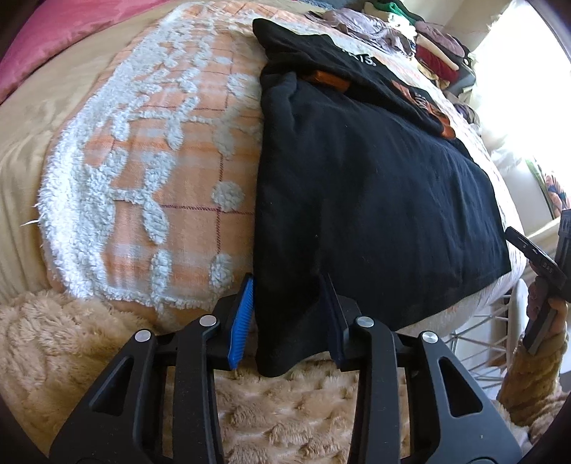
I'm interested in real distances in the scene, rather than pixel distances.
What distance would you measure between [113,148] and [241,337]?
0.443ft

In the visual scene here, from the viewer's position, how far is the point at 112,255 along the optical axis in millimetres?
92

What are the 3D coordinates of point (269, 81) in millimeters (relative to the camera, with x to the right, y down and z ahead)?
(-14, -132, 166)

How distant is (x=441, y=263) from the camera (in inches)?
6.13

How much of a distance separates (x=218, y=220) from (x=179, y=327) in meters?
0.063

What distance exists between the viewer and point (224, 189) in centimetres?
12.3

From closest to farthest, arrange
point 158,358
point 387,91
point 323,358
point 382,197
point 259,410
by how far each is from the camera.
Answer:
1. point 158,358
2. point 259,410
3. point 323,358
4. point 382,197
5. point 387,91

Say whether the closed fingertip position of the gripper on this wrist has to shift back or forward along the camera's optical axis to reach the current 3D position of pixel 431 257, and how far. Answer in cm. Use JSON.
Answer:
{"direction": "forward", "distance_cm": 2.1}

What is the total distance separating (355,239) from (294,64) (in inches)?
7.14

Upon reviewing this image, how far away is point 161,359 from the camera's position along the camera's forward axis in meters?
0.057

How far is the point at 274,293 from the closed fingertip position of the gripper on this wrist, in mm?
20

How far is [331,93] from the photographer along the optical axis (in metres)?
0.194

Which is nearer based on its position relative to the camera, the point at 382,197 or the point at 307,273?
the point at 307,273

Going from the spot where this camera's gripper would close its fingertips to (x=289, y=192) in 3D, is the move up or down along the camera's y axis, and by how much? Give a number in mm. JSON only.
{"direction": "up", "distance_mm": 54}

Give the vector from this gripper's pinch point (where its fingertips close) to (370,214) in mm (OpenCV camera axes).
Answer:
(57, -44, 7)

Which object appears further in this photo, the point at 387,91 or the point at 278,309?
the point at 387,91

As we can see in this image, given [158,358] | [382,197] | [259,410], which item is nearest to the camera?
[158,358]

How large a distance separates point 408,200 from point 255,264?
0.129 metres

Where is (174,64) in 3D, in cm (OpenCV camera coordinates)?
(-11.6, -17.0, 16.0)

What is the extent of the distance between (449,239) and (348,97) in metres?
0.186

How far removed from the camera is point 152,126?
0.385ft

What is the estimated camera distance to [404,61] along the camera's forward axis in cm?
69.0

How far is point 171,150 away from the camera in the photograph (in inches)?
4.63

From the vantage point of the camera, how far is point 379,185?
0.146m

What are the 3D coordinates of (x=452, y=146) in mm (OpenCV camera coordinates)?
(298, -144, 288)

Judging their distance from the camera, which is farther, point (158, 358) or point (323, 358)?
point (323, 358)

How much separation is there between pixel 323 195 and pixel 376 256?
53mm
